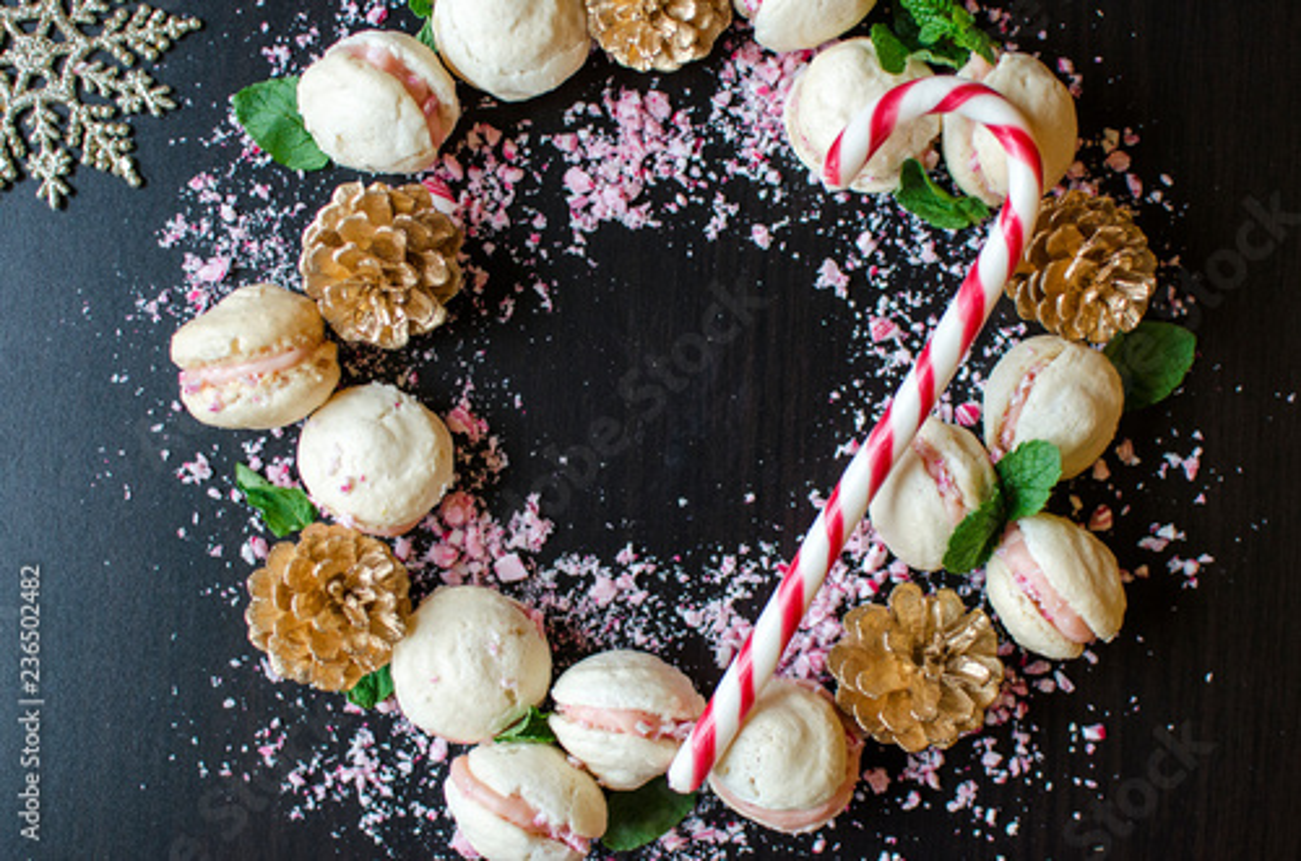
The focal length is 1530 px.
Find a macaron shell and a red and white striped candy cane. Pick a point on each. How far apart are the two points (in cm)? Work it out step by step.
Macaron shell: at (469, 664), depth ≈ 30.1 cm
Red and white striped candy cane: at (898, 407), depth ≈ 29.2 cm
Gap across the image ≈ 9.7 cm
Depth gap = 30.1 - 29.2 = 0.9 cm
Total distance = sqrt(gap across the image^2 + depth gap^2) = sqrt(9.7^2 + 0.9^2) = 9.7 cm
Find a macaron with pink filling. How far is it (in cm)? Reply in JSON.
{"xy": [256, 360], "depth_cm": 30.1}
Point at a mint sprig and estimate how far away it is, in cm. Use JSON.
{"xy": [1005, 503], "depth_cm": 30.7}
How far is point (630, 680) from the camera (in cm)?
30.3
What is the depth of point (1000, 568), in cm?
30.6
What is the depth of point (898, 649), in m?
0.298
